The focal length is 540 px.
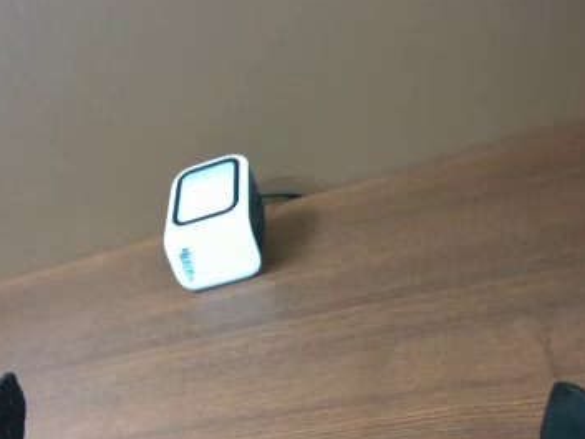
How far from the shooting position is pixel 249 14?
0.553 m

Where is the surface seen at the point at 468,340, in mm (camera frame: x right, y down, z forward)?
(115, 80, 357)

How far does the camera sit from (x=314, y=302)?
45.2cm

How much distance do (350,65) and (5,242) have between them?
509 mm

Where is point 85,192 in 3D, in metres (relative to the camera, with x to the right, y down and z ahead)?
(-0.261, -0.033, 0.670)

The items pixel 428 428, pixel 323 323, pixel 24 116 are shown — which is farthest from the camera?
pixel 24 116

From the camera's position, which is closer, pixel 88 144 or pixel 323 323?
pixel 323 323

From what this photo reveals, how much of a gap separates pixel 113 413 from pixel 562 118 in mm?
530

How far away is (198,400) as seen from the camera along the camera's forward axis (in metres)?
0.395

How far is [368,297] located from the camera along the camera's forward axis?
0.432 meters

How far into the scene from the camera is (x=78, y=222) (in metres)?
0.693

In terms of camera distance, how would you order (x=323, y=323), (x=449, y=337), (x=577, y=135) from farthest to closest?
(x=577, y=135) > (x=323, y=323) > (x=449, y=337)

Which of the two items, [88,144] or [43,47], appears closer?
[43,47]

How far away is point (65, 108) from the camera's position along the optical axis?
0.618 meters

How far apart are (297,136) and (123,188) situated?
22.8 cm

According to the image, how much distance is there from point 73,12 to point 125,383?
38.9 centimetres

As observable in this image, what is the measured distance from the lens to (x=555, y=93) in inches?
22.46

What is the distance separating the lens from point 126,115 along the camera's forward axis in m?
0.617

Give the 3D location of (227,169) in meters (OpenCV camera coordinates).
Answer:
(-0.068, -0.052, 0.560)

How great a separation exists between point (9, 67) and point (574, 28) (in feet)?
1.992

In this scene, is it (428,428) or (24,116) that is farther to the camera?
(24,116)

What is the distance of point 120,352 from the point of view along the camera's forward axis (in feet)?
1.593

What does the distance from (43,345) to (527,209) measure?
0.482 m
